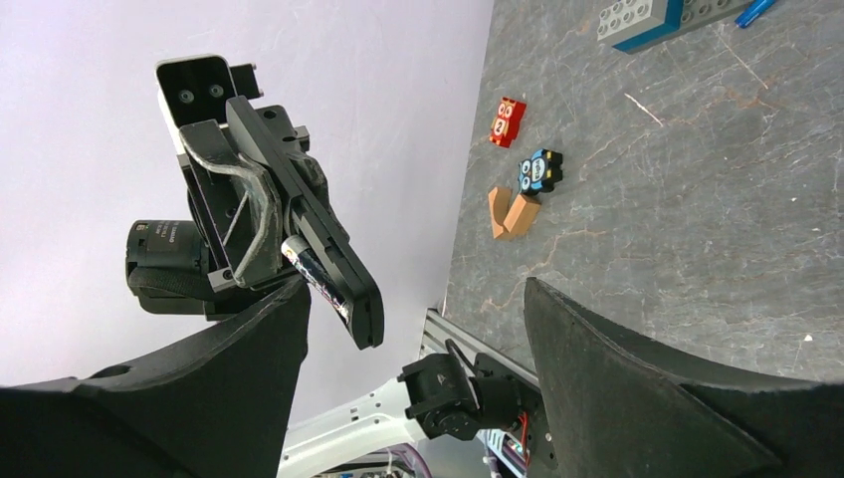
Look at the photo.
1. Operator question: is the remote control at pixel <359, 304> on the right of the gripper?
No
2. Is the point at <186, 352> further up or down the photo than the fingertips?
Down
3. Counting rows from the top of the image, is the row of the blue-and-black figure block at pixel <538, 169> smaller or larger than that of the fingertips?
Smaller
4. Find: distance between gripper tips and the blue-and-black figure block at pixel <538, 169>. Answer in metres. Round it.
0.44 m
